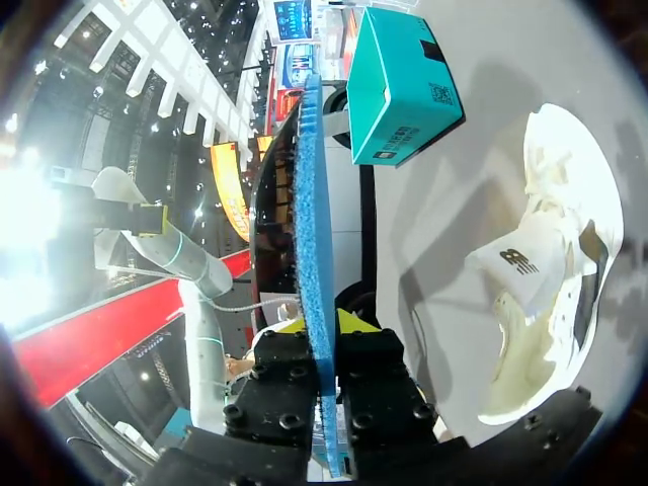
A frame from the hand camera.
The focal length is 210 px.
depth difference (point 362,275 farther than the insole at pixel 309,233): 2.57 m
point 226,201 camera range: 6.39 m
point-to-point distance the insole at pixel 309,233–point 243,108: 8.60 m
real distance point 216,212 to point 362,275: 5.91 m
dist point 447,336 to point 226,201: 7.11 m
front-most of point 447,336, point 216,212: point 447,336
